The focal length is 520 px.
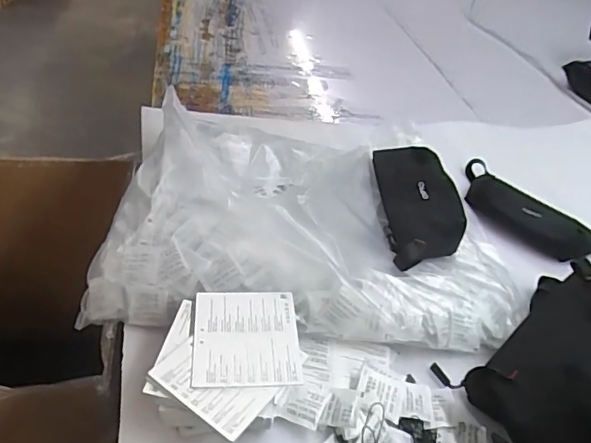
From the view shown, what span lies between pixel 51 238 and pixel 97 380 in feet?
1.453

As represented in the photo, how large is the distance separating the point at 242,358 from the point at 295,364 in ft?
0.146

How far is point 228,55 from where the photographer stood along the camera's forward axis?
1074mm

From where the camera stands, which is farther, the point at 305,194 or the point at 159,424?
the point at 305,194

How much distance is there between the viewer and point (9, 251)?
98.4 centimetres

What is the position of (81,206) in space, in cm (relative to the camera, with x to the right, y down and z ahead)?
(-39.4, -2.8, 95.2)

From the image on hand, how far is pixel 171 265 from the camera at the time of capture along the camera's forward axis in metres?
0.497

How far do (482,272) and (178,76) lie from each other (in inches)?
26.39

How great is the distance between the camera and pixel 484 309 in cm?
54.6

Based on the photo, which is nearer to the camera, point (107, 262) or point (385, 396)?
point (385, 396)

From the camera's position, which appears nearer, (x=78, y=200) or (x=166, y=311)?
(x=166, y=311)

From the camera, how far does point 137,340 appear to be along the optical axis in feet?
1.611

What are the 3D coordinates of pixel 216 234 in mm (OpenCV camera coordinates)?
(-80, 13, 525)

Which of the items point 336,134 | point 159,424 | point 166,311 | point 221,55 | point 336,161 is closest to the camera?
point 159,424

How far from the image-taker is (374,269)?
0.542m

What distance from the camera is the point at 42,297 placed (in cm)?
102.8

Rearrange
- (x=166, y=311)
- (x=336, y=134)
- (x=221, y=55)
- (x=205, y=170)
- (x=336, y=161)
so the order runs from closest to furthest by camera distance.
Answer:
(x=166, y=311), (x=205, y=170), (x=336, y=161), (x=336, y=134), (x=221, y=55)

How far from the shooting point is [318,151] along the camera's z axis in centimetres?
71.8

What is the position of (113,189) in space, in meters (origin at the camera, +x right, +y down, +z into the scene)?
(-0.337, -0.059, 0.955)

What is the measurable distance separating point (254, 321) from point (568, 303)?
320 millimetres

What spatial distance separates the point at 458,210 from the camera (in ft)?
1.937

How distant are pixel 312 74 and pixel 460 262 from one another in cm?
60.7

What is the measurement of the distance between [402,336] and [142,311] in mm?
252
